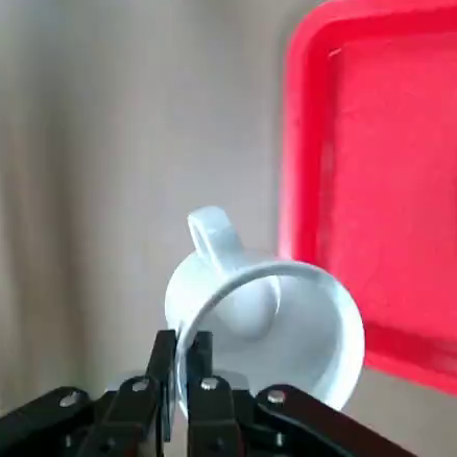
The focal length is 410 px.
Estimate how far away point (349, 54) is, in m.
0.290
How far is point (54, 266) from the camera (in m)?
0.544
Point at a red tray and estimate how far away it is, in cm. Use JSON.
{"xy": [412, 170], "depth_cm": 28.4}
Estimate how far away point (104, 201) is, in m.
0.465
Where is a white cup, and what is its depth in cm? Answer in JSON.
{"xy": [283, 320], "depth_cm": 19.0}
